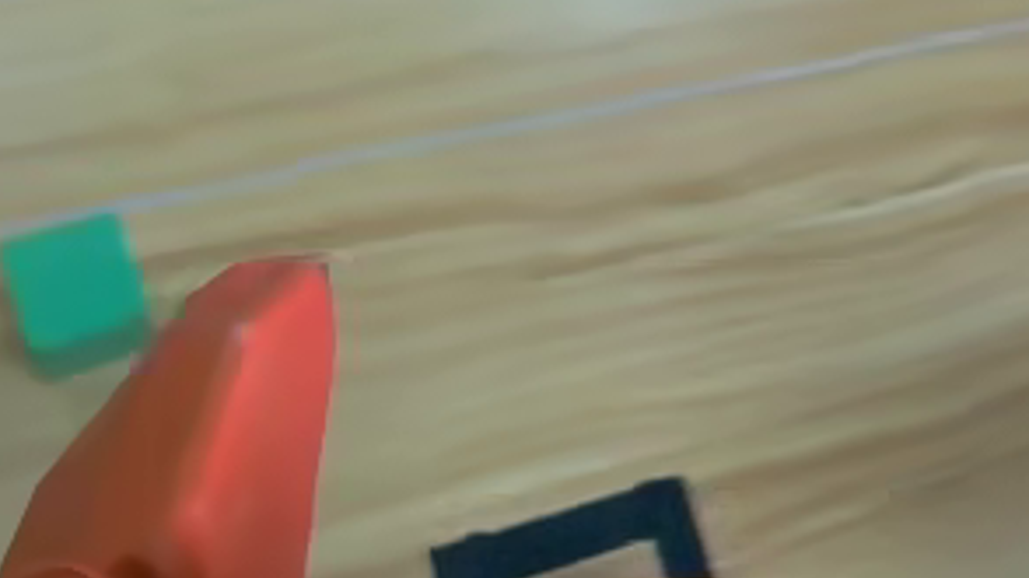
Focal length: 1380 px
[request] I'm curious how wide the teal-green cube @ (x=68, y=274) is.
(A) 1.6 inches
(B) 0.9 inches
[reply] A
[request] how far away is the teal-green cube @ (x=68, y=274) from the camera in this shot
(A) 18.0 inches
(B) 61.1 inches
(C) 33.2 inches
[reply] A
